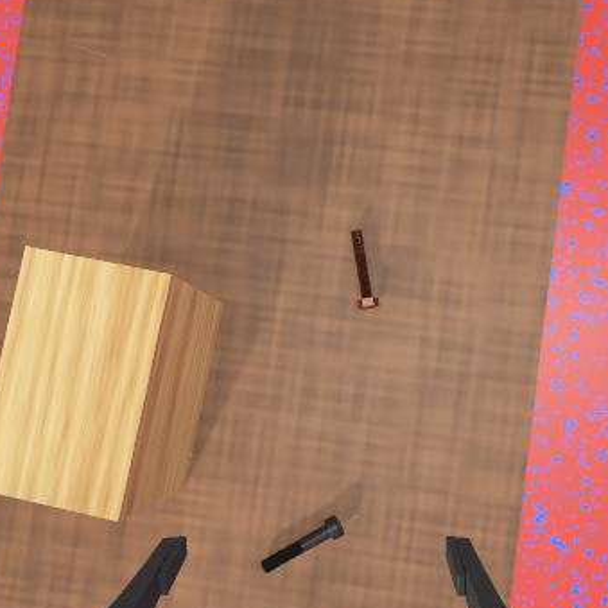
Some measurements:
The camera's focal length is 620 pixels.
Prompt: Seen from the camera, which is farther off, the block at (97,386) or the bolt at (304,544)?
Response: bolt

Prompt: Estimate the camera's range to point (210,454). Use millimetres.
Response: 268

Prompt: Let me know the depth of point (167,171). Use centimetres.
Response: 28.9

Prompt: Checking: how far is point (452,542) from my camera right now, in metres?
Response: 0.160

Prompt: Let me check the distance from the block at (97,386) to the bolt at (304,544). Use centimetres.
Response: 10.7

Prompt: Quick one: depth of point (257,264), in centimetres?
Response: 27.7

